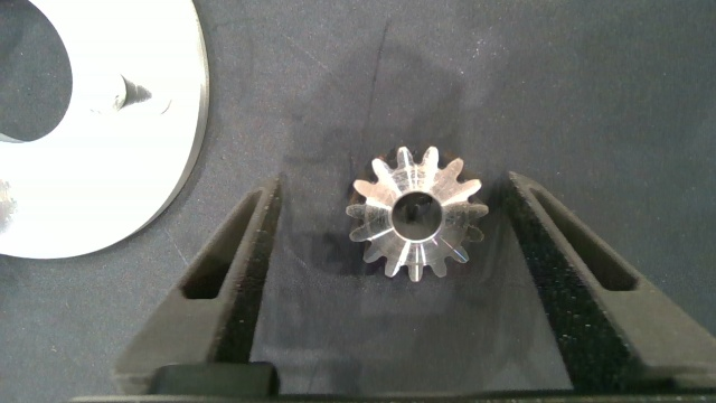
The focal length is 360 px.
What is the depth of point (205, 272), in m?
0.085
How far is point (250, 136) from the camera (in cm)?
13.0
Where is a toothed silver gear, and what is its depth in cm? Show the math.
Position in the image: (416, 241)
Opposite edges: (403, 265), (433, 147)
Apparent span = sqrt((433 - 403)**2 + (265 - 147)**2) = 122 px
Actual span ~ 3.7 cm
Depth = focal length * actual span / apparent span = 360 * 3.7 / 122 = 10.9 cm
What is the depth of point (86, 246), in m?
0.139
